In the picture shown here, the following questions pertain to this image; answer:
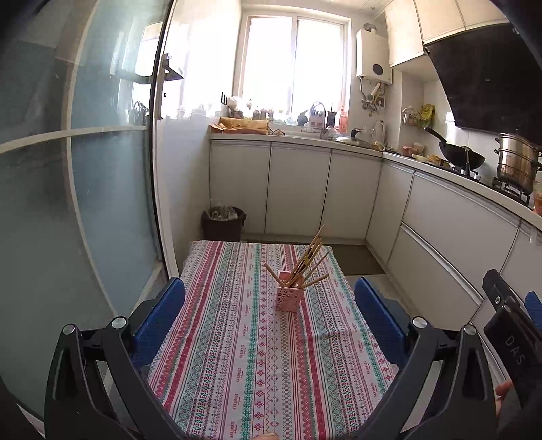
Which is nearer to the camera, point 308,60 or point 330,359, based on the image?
point 330,359

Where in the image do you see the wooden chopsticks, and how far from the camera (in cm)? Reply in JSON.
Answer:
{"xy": [307, 262], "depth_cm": 57.9}

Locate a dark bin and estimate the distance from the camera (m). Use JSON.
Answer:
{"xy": [224, 223], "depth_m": 1.194}

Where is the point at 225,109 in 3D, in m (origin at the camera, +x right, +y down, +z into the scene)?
(-0.382, -0.936, 1.548)

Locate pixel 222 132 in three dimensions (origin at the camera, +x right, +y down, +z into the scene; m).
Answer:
(-0.310, -0.569, 1.225)

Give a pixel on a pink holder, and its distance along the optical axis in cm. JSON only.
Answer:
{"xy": [287, 298], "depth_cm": 55.5}

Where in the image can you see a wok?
(461,156)

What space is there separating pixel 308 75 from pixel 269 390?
2.22 metres

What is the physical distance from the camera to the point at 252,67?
1.61 metres

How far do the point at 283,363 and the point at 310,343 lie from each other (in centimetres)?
9.6

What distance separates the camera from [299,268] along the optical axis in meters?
0.58

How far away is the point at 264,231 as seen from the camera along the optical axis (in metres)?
1.52

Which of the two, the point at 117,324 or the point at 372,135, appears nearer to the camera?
the point at 117,324

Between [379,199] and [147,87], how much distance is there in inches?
58.10

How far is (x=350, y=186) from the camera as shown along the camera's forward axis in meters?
1.38

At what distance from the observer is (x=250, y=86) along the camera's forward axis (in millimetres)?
1687

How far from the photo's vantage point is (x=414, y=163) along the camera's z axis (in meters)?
0.92

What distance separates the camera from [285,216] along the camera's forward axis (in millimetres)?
1469

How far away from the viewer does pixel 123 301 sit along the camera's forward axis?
31.6 cm

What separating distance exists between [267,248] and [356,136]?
115.7 cm

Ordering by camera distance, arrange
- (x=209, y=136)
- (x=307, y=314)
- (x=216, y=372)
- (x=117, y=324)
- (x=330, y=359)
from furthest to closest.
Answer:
(x=209, y=136), (x=307, y=314), (x=330, y=359), (x=216, y=372), (x=117, y=324)

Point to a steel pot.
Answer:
(515,162)
